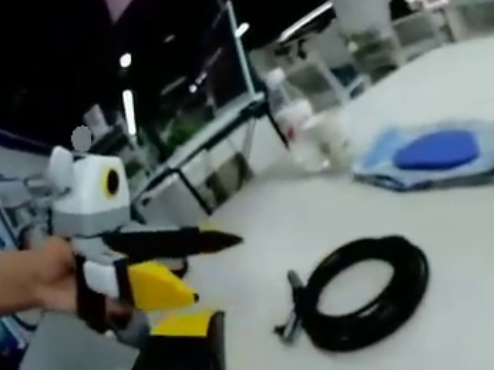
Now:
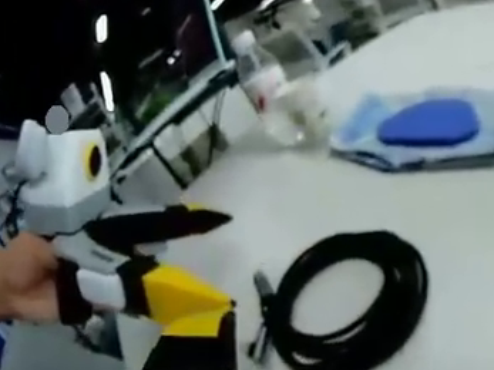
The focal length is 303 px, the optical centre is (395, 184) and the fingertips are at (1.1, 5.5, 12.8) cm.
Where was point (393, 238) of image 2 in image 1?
[403, 241]
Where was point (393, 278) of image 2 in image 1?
[401, 271]
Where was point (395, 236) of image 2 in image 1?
[404, 240]
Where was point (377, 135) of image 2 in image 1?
[393, 161]
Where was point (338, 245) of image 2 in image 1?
[358, 248]
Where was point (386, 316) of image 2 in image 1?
[394, 298]
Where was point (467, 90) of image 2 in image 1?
[472, 121]
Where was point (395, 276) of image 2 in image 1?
[403, 269]
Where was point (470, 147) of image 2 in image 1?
[469, 168]
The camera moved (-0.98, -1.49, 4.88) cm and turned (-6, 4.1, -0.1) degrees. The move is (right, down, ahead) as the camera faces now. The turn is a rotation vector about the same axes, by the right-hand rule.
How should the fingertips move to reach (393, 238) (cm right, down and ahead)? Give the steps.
In image 1: (403, 241)
Lens distortion: small
Without the rotation = (403, 241) rotated by (6, -4.1, 0.1) degrees = (381, 209)
Shift in y = 209 - 238 = -29 px
Pixels from centre = 209 - 184 = 25 px
Depth = (focal length * move down - pixels from centre * move ahead) / shift = (303 * (-1.49) - 25 * 4.88) / (-29) = (-451.47 - 122) / (-29) = -573.47 / (-29) = 19.8 cm
Right of the camera = (x - centre x) * depth / focal length = (393 - 395) * 19.8 / 303 = -0.1 cm
Down from the camera = (y - centre y) * depth / focal length = (238 - 184) * 19.8 / 303 = 3.5 cm
From the fingertips = (right, down, depth) - fingertips = (-0.1, 3.5, 19.8) - (1.1, 5.5, 12.8) = (-1.2, -2.0, 7.0) cm
Between the fingers? no
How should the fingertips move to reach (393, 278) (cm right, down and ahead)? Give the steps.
In image 1: (401, 271)
Lens distortion: small
Without the rotation = (401, 271) rotated by (6, -4.1, 0.1) degrees = (379, 238)
Shift in y = 238 - 278 = -40 px
Pixels from centre = 238 - 184 = 54 px
Depth = (focal length * move down - pixels from centre * move ahead) / shift = (303 * (-1.49) - 54 * 4.88) / (-40) = (-451.47 - 263.52) / (-40) = -714.99 / (-40) = 17.9 cm
Right of the camera ≈ -0.1 cm
Down from the camera ≈ 5.8 cm
From the fingertips = (right, down, depth) - fingertips = (-0.1, 5.8, 17.9) - (1.1, 5.5, 12.8) = (-1.2, 0.3, 5.1) cm
Between the fingers? no
